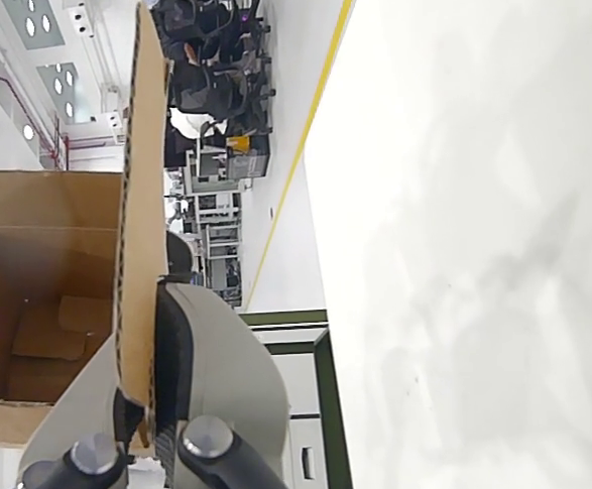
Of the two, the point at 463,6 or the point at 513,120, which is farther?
the point at 463,6

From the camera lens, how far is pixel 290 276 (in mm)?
3741

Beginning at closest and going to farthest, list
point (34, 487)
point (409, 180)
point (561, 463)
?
point (34, 487), point (561, 463), point (409, 180)

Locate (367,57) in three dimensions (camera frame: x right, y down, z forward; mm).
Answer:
(60, -170, 494)

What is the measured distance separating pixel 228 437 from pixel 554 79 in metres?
0.245

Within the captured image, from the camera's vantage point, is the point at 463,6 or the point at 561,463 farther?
the point at 463,6

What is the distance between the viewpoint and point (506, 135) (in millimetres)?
298

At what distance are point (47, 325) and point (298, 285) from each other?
10.904 feet

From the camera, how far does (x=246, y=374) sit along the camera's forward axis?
0.101 m

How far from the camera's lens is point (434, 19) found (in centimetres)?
36.5

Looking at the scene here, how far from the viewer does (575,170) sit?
251mm

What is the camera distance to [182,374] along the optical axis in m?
0.098

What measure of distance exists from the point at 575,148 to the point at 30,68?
8231mm

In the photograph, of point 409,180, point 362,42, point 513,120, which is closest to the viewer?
point 513,120

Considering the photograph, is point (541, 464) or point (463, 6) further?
point (463, 6)

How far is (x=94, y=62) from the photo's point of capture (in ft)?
22.471

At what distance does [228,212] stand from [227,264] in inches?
25.85

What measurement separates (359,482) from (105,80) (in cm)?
753.5

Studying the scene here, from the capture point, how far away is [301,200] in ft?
11.282

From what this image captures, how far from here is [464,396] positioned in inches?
13.64

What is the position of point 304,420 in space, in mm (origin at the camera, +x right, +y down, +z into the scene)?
(26, 655, 1792)

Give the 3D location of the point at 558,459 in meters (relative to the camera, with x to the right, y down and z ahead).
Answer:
(0.132, 0.108, 0.261)

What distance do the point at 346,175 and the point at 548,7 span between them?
0.303m
